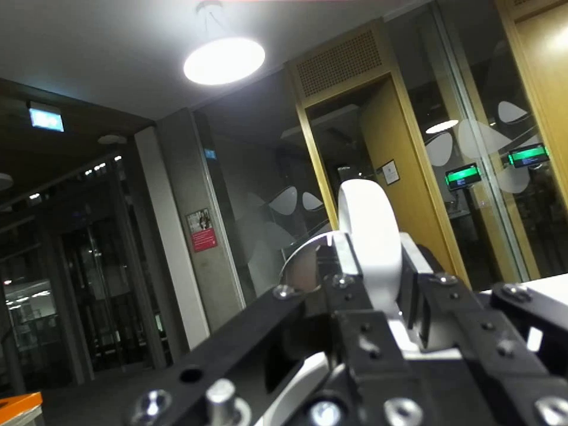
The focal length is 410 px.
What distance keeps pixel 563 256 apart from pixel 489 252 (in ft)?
1.927

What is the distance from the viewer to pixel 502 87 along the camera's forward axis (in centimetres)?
367.3

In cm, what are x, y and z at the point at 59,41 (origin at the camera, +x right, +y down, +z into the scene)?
(-154.5, -118.5, 282.6)

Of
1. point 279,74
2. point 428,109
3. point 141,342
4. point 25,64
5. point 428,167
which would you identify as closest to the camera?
point 25,64

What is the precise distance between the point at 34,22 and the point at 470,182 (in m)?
3.453

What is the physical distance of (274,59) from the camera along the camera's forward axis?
4.065m

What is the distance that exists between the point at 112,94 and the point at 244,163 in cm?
176.1

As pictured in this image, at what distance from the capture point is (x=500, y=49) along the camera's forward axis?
3.698 meters

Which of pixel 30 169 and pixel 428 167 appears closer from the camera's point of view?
pixel 428 167

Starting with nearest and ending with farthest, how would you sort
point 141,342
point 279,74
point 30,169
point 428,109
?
point 428,109, point 279,74, point 30,169, point 141,342

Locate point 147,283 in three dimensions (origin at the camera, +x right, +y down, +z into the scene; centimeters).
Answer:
(-166.7, 86.3, 498.0)

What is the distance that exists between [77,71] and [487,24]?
3.648 meters

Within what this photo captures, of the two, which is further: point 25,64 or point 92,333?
point 92,333

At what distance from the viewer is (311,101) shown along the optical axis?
412.7cm

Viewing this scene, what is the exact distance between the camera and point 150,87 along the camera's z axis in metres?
3.870

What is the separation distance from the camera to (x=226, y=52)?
282.0 centimetres

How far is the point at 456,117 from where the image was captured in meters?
3.806

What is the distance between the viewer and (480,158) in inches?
143.45

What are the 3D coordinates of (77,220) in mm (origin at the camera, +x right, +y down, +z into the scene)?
(-2712, 97, 5383)

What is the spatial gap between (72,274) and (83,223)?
0.710 meters

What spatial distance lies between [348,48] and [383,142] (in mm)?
1018

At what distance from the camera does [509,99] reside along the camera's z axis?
3.620 m
